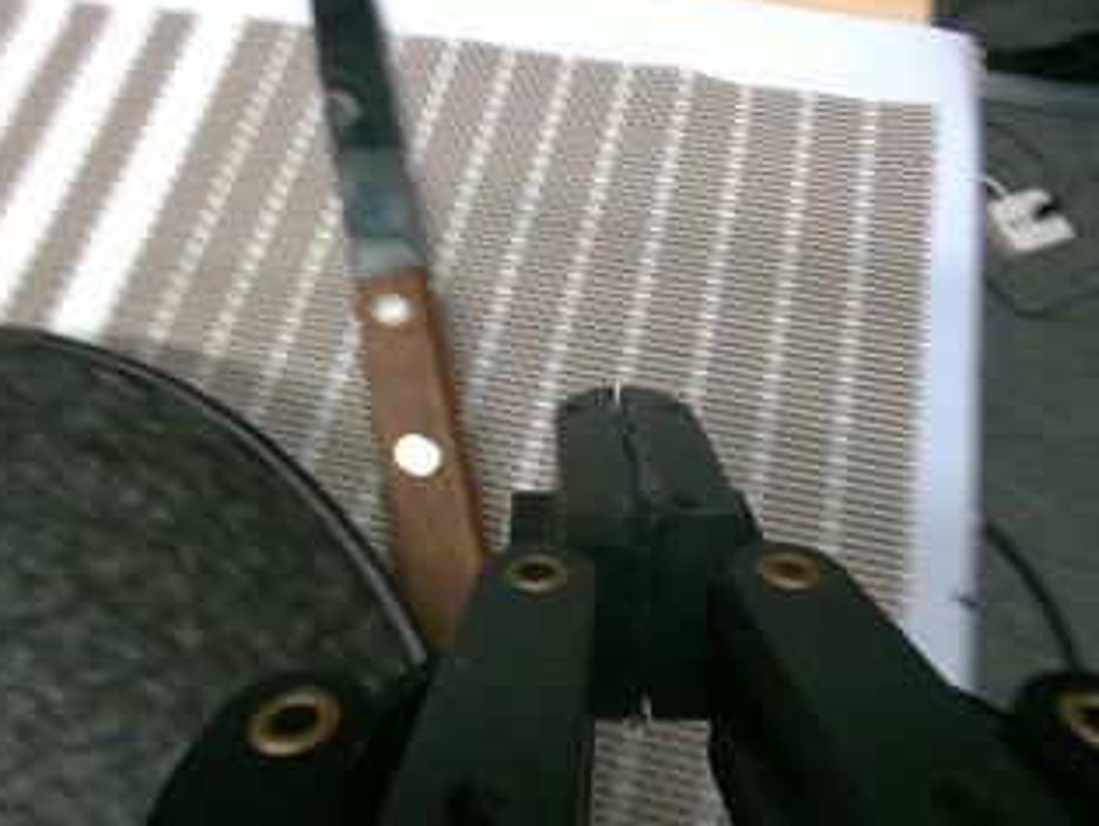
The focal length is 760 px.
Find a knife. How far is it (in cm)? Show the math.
Location: (425, 470)
Opposite edges: (360, 319), (433, 308)
Apparent size = √((433 - 360)² + (319 - 308)²) = 74 px
Physical size ≈ 1.3 cm
Depth = focal length × physical size / apparent size = 760 × 1.3 / 74 = 13.4 cm
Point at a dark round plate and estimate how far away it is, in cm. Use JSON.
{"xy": [85, 558], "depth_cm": 11.5}
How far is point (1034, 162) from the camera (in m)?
0.909
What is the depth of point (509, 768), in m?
0.049
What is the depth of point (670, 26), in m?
0.168
